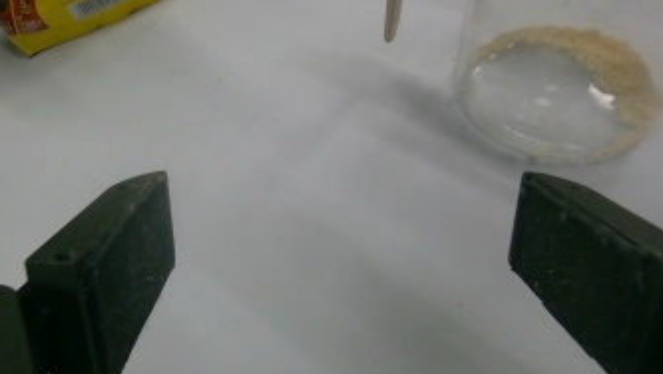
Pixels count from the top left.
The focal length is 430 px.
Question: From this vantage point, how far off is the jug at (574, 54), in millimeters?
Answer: 132 millimeters

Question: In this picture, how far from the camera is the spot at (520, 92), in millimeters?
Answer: 152 millimeters

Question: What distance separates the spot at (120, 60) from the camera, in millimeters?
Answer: 238 millimeters

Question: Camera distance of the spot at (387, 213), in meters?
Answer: 0.167 meters

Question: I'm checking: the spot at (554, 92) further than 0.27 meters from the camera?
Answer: no

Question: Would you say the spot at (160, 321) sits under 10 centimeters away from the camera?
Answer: no

